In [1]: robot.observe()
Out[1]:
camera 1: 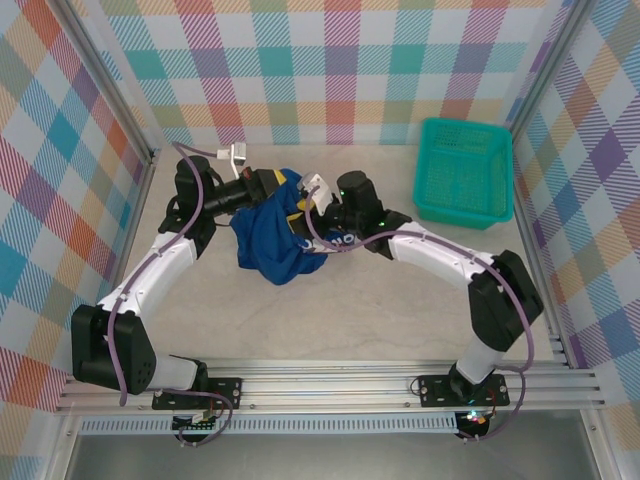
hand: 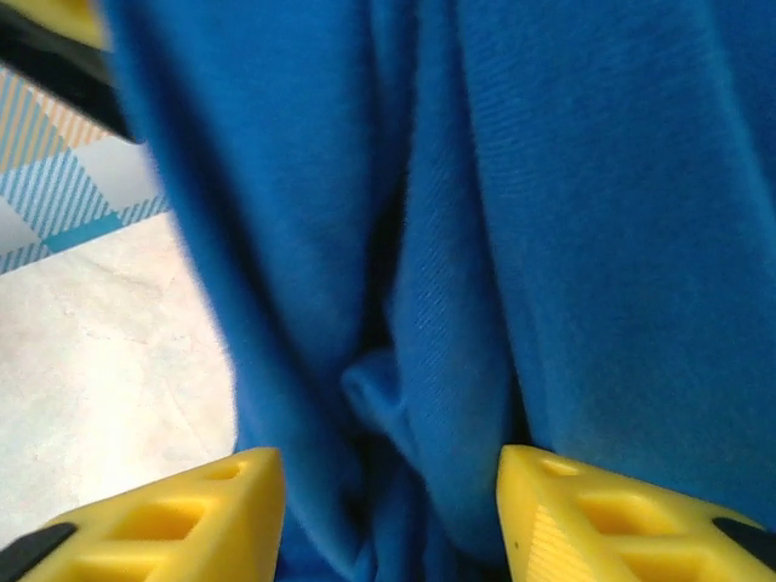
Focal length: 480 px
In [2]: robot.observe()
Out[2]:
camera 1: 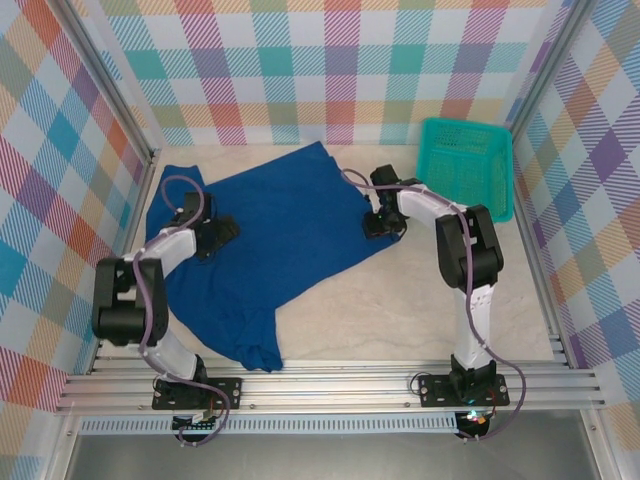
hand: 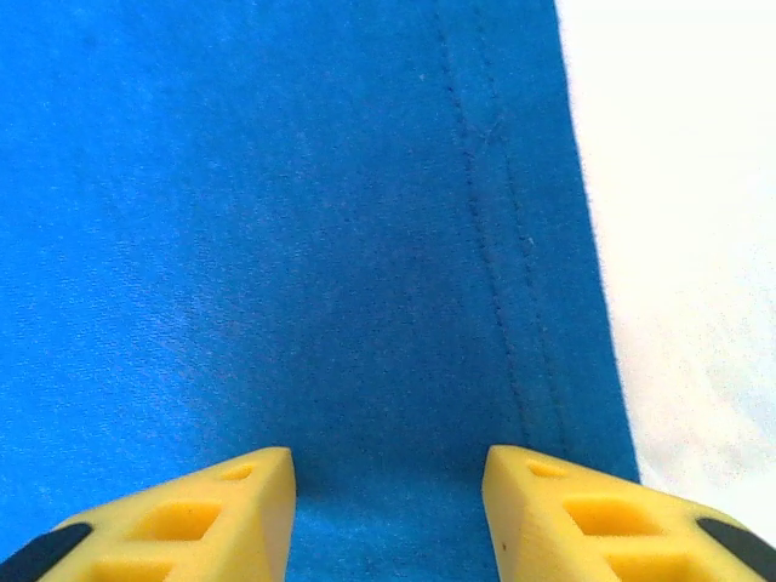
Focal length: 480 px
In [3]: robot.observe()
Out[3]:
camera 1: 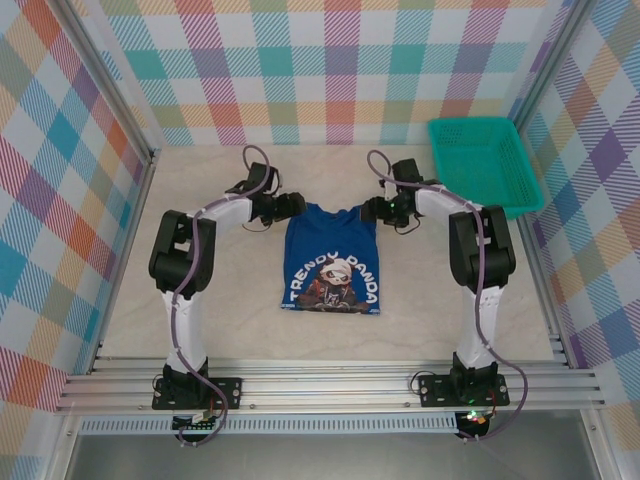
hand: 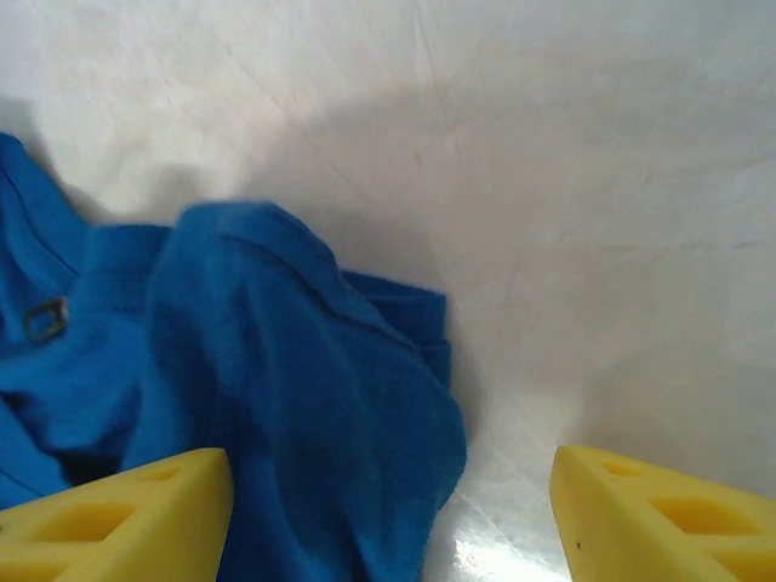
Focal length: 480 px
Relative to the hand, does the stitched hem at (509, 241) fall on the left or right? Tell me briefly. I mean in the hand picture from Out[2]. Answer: Should be right.
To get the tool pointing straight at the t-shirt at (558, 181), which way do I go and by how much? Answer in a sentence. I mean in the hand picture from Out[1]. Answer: Adjust 1 inch to the right and 2 inches up.
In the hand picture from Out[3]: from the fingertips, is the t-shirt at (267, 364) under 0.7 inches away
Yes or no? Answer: no
